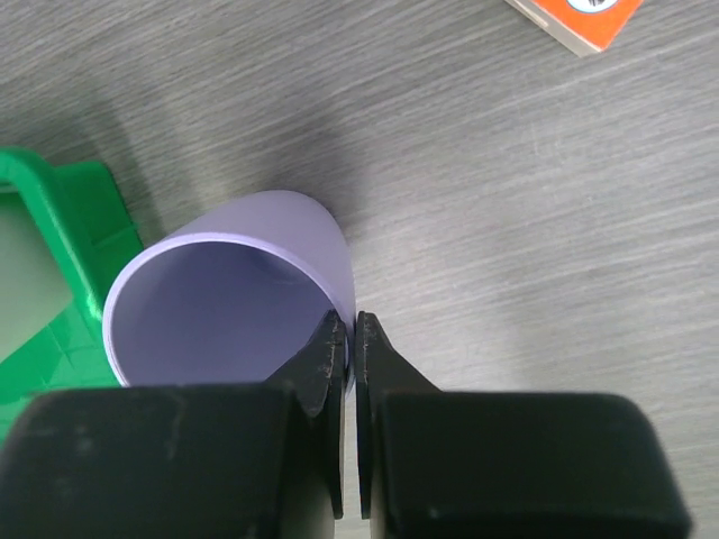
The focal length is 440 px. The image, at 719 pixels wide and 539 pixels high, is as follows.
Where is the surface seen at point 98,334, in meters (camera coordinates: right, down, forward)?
(-0.120, 0.030, 0.199)

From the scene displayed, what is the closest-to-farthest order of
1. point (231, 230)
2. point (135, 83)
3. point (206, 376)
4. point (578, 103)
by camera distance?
point (231, 230) < point (206, 376) < point (578, 103) < point (135, 83)

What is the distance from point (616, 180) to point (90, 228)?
0.25 m

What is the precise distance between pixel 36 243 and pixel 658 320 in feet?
1.02

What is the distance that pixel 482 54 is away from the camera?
0.19 meters

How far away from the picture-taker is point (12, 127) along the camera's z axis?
23.2cm

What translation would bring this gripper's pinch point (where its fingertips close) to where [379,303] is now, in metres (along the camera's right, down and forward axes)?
(0.013, 0.002, 0.097)

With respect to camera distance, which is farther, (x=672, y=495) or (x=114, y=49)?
(x=114, y=49)

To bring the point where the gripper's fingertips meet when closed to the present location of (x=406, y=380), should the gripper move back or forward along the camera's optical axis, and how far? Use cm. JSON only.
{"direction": "back", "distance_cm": 6.3}

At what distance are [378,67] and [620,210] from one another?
134mm

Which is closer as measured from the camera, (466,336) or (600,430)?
(600,430)

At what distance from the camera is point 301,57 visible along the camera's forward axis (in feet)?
0.66

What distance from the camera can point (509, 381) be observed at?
257 millimetres

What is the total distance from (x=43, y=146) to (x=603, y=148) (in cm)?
28.5

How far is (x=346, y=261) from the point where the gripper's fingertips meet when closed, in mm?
27

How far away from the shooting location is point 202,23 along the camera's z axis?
0.656 feet

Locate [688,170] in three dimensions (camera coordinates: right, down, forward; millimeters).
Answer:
(150, -45, 200)

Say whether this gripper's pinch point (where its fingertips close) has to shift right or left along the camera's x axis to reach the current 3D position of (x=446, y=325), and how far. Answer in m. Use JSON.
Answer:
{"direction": "right", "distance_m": 0.051}

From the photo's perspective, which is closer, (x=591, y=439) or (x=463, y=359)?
(x=591, y=439)

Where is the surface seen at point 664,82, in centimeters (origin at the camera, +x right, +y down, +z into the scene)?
(13.0, -8.0, 18.7)

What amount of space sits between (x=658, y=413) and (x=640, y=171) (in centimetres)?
14.5

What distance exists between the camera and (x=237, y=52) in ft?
0.67

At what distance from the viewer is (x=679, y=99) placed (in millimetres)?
189

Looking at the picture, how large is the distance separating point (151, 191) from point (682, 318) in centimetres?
29.0

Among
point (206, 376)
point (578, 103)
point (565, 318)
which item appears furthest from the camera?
point (565, 318)

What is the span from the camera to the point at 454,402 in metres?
0.03

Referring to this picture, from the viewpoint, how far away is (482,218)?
8.68 inches
